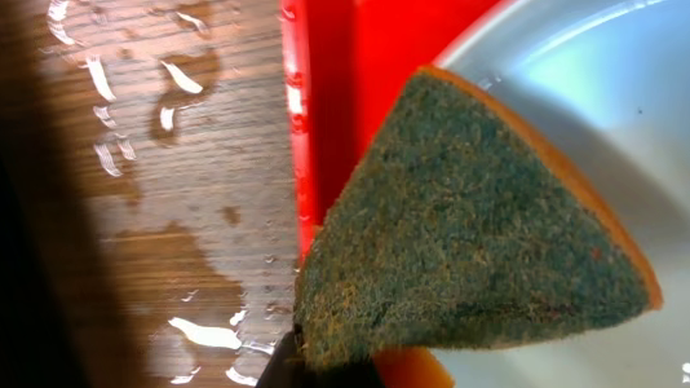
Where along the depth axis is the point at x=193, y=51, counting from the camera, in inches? 4.8 in
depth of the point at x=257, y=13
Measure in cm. 11.6 cm
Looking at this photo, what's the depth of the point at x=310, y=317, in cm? 8.2 cm
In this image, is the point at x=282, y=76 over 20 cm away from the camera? no
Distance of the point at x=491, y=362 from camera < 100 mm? no
